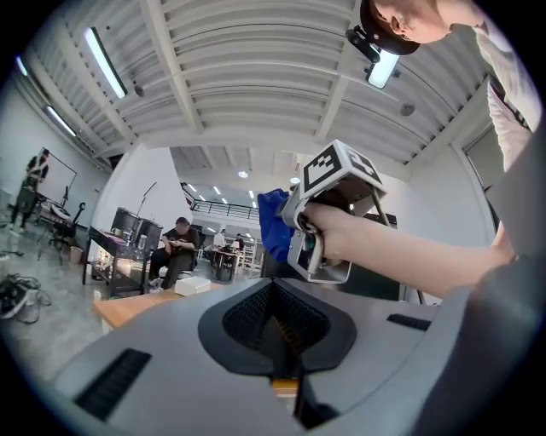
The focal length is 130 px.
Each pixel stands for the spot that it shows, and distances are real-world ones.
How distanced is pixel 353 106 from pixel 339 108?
7.21 inches

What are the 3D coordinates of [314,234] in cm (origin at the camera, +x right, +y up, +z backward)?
(5.4, -2.5, -15.8)

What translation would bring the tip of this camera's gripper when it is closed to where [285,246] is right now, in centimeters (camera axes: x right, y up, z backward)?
(1.6, -0.4, -12.1)

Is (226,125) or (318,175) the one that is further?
(226,125)

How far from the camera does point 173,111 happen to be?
144.6cm

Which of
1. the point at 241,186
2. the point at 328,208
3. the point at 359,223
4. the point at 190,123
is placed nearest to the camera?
the point at 359,223

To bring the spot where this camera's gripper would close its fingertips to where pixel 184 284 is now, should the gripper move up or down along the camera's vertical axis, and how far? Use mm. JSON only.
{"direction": "down", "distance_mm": 362}

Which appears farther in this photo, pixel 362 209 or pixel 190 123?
pixel 190 123

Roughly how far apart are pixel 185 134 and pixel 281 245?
2605 mm

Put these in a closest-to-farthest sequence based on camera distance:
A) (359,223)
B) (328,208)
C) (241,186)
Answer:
(359,223), (328,208), (241,186)

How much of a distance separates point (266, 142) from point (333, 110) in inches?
40.45

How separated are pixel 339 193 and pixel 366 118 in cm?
214.3

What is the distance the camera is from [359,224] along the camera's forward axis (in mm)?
125

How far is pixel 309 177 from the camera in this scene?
0.156 m

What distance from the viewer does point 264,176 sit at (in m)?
5.505

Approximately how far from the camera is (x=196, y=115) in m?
1.501

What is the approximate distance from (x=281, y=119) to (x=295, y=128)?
0.266 m

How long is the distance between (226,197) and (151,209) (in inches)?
125.04

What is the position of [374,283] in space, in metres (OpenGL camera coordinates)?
(0.262, -0.175, -0.258)

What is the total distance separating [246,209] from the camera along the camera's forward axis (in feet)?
17.841

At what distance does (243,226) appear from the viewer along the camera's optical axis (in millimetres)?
5254

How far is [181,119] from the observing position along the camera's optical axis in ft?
5.273

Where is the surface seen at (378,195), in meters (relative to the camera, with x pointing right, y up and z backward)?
(0.125, 0.023, -0.125)

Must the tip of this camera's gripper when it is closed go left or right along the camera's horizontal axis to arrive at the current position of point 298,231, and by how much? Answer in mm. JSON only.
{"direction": "right", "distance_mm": 28}

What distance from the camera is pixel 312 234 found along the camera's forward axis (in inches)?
6.29

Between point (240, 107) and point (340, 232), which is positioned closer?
point (340, 232)

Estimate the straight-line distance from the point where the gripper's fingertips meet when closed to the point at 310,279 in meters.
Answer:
0.053
